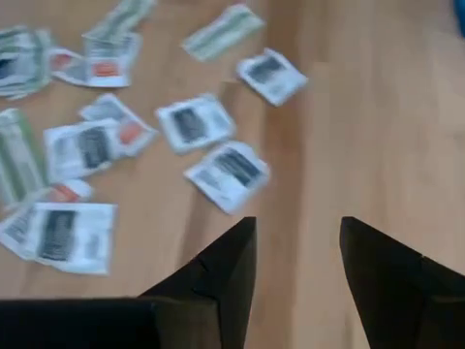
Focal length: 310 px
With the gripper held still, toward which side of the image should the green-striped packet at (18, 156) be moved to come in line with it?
right

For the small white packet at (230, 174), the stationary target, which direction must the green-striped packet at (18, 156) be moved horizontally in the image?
right

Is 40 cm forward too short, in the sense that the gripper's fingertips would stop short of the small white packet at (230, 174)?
No

